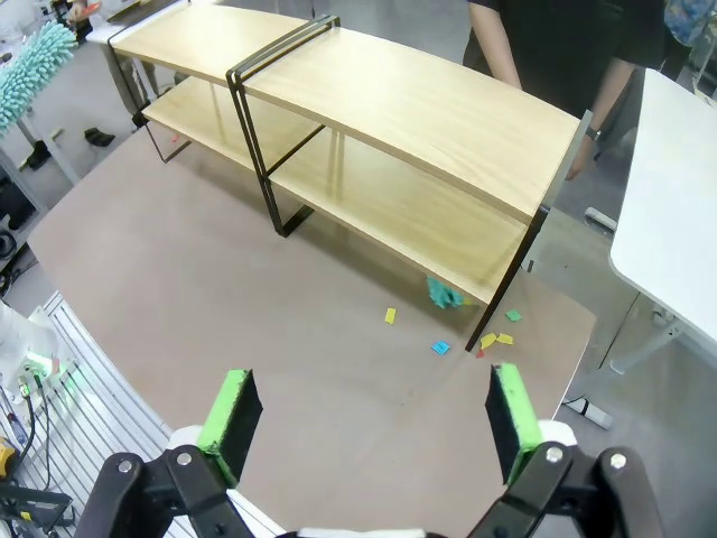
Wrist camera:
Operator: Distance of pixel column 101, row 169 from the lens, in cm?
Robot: Somewhere near 89.6 centimeters.
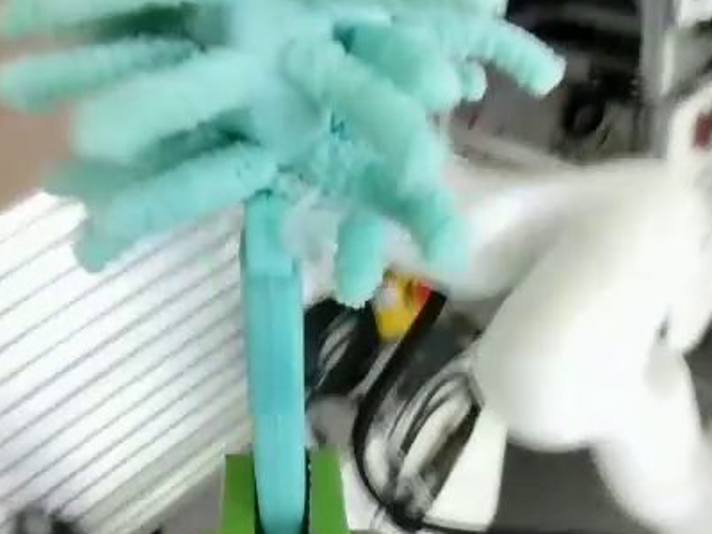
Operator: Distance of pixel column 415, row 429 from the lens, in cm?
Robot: Somewhere near 86.7 centimeters.
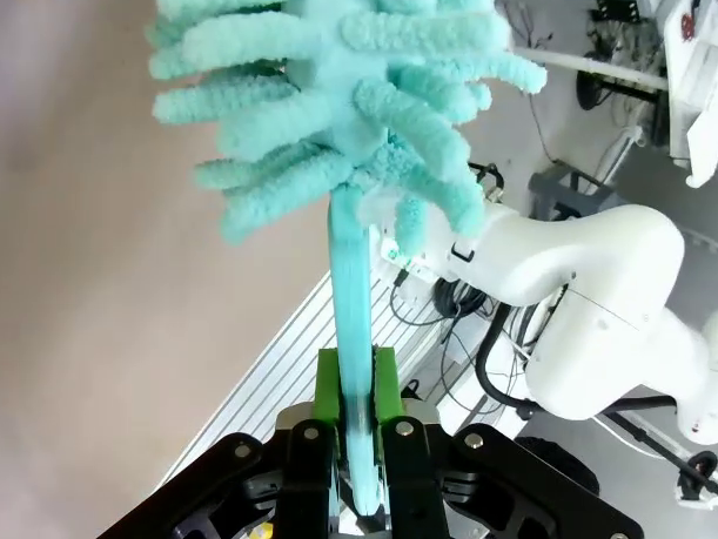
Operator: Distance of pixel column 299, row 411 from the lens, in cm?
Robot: Somewhere near 12.2 centimeters.
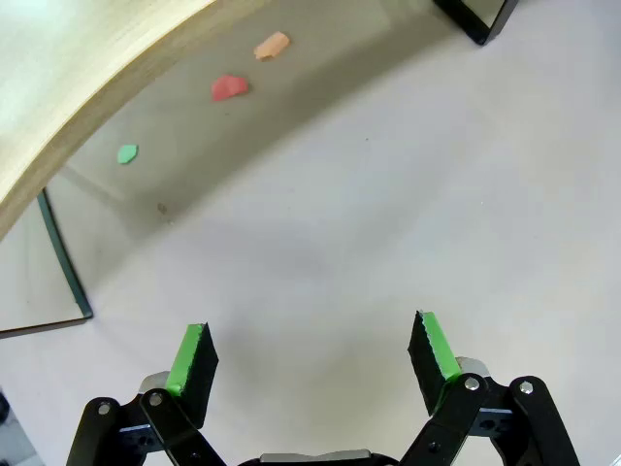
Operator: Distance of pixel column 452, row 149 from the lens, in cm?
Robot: Somewhere near 22.8 centimeters.
